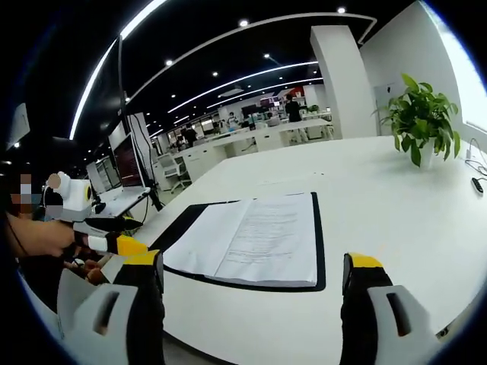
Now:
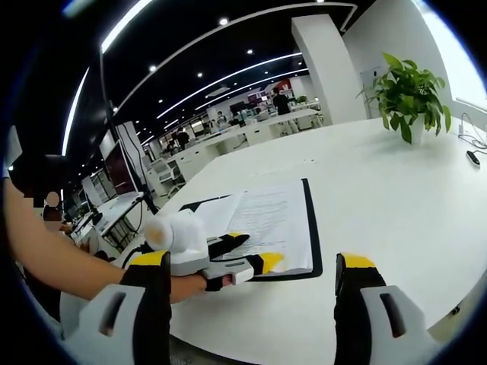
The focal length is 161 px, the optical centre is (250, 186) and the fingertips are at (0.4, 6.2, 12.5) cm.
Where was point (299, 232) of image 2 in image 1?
[305, 245]
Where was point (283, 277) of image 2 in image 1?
[287, 289]
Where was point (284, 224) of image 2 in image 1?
[291, 236]
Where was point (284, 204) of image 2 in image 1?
[293, 216]
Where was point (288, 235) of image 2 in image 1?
[295, 247]
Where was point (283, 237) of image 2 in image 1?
[290, 249]
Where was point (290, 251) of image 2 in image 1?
[295, 263]
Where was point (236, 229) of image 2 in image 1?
[243, 235]
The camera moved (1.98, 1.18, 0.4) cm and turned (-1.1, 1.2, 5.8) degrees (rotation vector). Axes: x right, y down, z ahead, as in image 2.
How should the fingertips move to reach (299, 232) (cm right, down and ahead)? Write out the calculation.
Same point in image 1: (305, 245)
Lens distortion: small
Without the rotation = (305, 245) rotated by (1.1, -1.2, -5.8) degrees = (306, 236)
Parallax in x = 306 - 299 = 7 px, too small to triangulate
Depth: about 27.8 cm
Right of the camera: about 9.1 cm
Down from the camera: about 8.4 cm
From the fingertips = (right, down, depth) - fingertips = (9.1, 8.4, 27.8) - (0.4, 6.2, 12.5) = (8.7, 2.2, 15.3) cm
Would the fingertips close on that exact spot? no
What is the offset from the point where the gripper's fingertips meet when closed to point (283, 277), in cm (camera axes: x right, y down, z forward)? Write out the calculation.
Same point in image 1: (287, 289)
Lens distortion: too large to triangulate
Depth: about 21.8 cm
Right of the camera: about 5.2 cm
Down from the camera: about 14.3 cm
From the fingertips = (right, down, depth) - fingertips = (5.2, 14.3, 21.8) - (0.4, 6.2, 12.5) = (4.8, 8.1, 9.3) cm
Would the fingertips close on that exact spot? no
